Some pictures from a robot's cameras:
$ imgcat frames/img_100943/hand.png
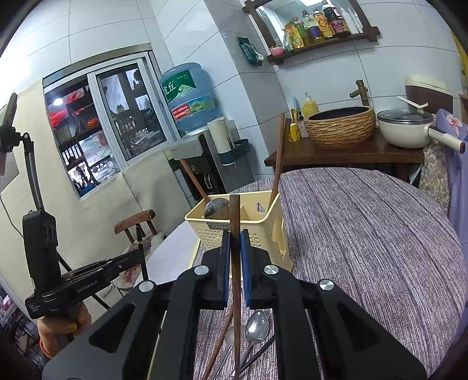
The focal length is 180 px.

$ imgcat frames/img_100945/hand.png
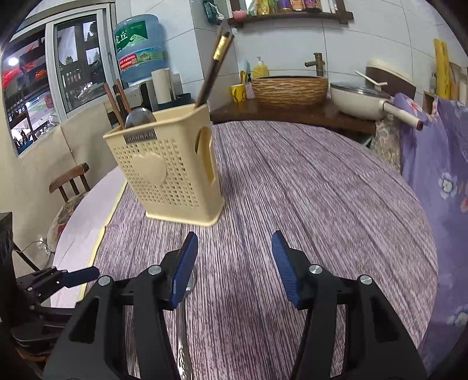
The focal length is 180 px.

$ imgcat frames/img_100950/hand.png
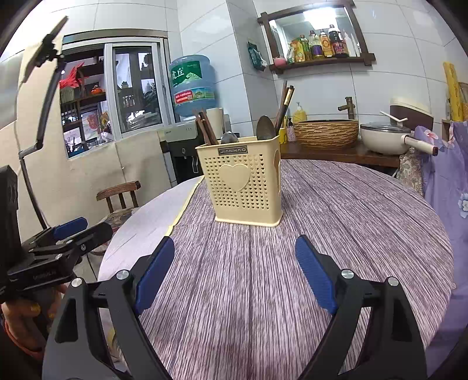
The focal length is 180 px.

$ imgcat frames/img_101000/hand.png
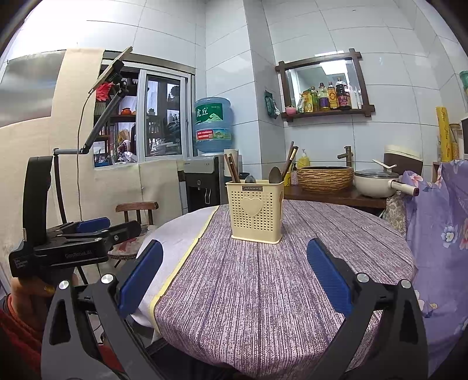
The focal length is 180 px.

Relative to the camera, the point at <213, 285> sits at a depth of 28.7 cm.
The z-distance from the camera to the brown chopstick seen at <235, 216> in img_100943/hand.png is 12.1 cm.
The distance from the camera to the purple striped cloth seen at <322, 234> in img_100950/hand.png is 26.4 cm.
